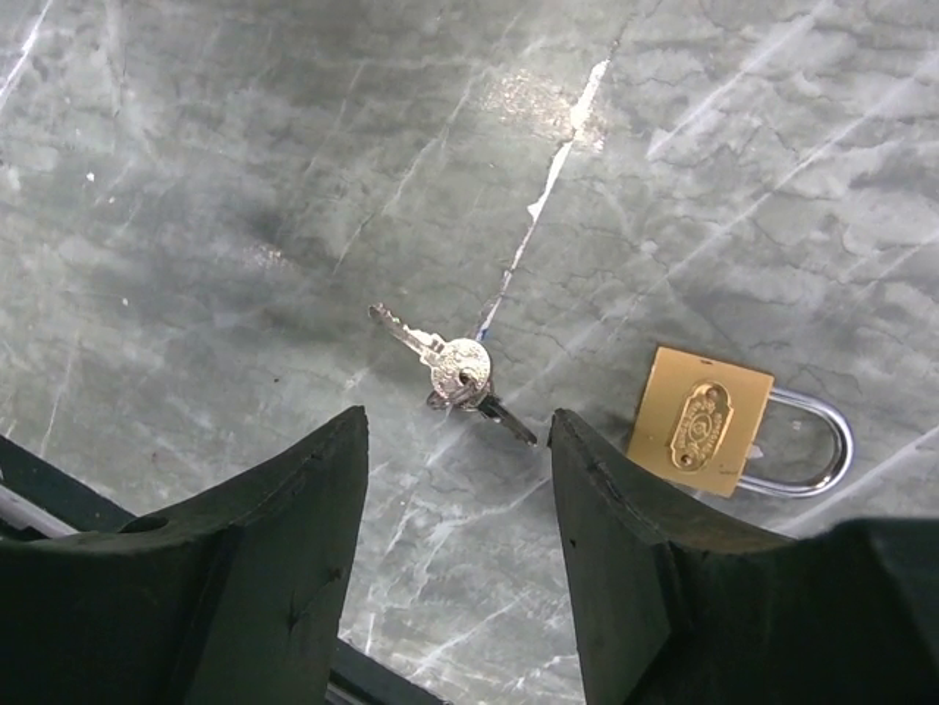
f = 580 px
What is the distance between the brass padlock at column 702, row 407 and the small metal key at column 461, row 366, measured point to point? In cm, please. Around 7.2 cm
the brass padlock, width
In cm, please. Around 3.5 cm
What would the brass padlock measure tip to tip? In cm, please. Around 6.2 cm
